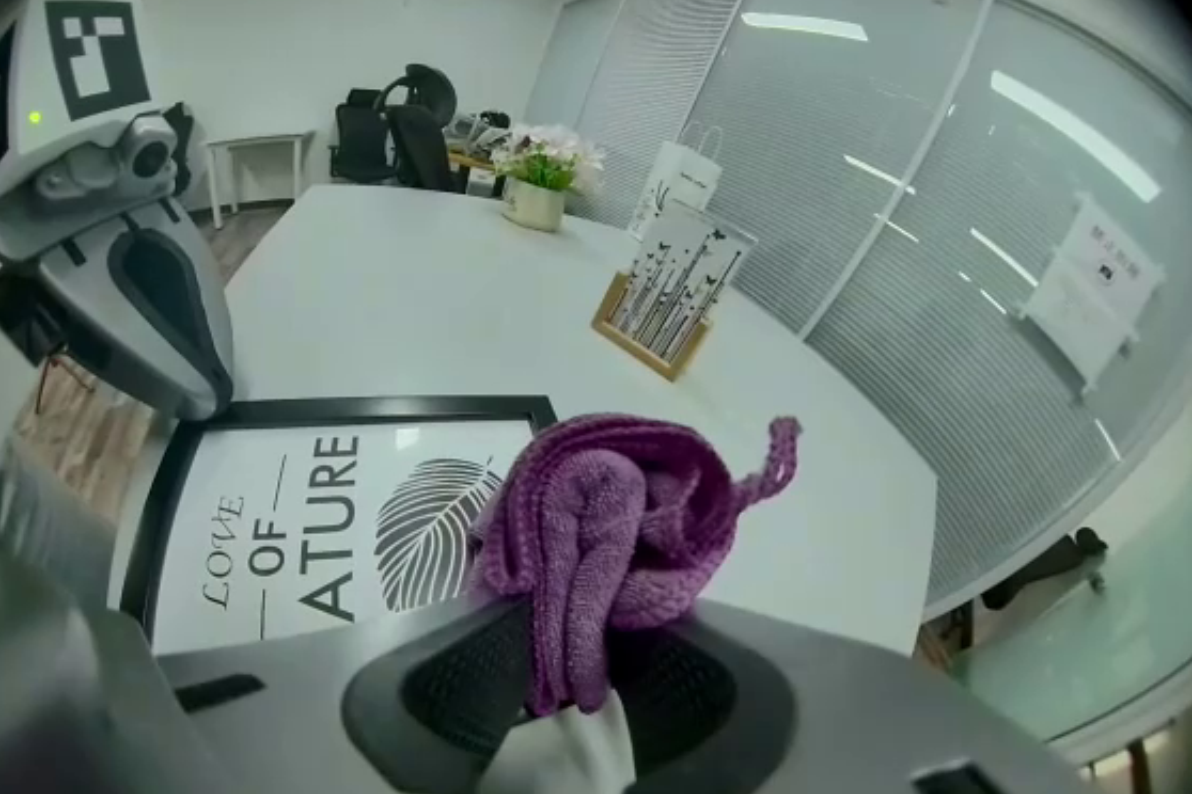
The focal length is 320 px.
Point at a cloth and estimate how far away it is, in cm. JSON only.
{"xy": [614, 517], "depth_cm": 8.6}
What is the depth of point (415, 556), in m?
0.115
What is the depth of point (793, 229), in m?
0.958
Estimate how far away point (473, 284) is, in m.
0.300
